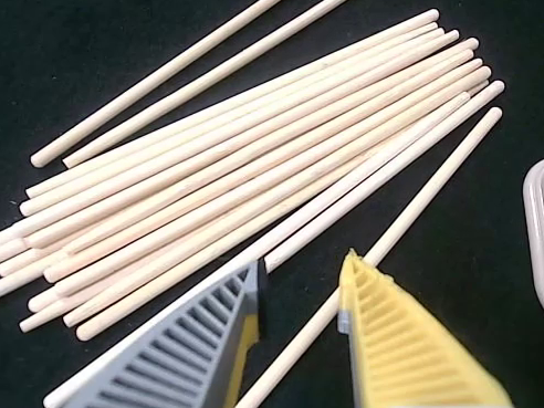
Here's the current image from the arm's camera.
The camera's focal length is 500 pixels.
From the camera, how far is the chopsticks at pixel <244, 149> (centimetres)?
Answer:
19.6 centimetres.
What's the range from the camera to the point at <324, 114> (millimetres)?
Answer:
202 millimetres.
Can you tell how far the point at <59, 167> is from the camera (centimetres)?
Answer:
20.1 centimetres.
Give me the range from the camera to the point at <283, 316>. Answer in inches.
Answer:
7.0 inches.
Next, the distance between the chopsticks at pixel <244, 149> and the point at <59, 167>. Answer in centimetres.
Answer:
7.3 centimetres.
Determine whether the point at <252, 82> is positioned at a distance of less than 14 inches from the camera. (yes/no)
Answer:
Yes.
